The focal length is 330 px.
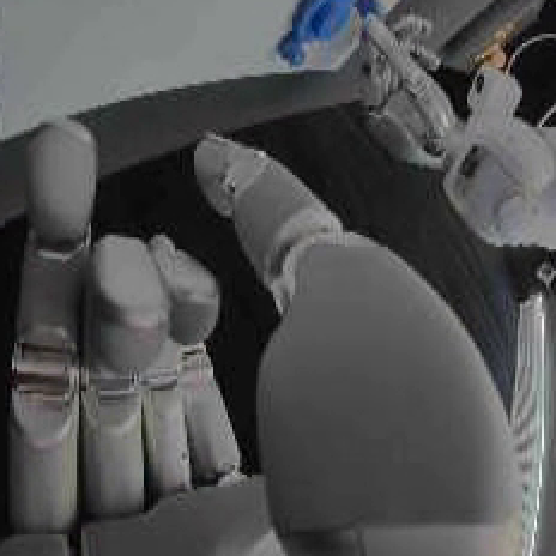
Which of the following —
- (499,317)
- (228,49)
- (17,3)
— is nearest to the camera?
(17,3)

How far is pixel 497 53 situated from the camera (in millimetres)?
1678

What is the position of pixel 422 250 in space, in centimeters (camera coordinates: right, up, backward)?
(75.9, 11.9, -160.3)

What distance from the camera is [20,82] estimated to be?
11.7 cm

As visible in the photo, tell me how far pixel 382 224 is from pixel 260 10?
131.3 centimetres

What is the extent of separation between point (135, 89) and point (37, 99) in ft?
0.23

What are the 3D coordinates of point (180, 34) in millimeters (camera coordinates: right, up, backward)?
(-58, 123, -175)

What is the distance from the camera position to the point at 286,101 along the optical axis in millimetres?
416

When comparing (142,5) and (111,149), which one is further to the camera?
(111,149)

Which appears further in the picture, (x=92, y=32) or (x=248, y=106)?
(x=248, y=106)

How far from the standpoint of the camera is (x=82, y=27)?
0.12 meters

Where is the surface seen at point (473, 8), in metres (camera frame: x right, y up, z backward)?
(0.406, 0.437, -0.511)

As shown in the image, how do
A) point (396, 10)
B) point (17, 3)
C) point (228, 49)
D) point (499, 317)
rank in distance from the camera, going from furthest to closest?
point (499, 317)
point (396, 10)
point (228, 49)
point (17, 3)

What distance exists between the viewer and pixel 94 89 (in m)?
0.16

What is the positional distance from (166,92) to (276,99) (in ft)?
0.62

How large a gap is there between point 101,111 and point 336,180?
1176 mm

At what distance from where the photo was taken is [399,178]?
62.77 inches

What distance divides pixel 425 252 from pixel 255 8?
1622mm

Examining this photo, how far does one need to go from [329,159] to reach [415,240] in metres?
0.61

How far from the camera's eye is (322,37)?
24.8 cm

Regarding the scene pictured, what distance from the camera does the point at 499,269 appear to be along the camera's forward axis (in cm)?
235.1

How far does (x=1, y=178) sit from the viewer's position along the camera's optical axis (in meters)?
0.16

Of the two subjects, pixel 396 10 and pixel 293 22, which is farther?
pixel 396 10
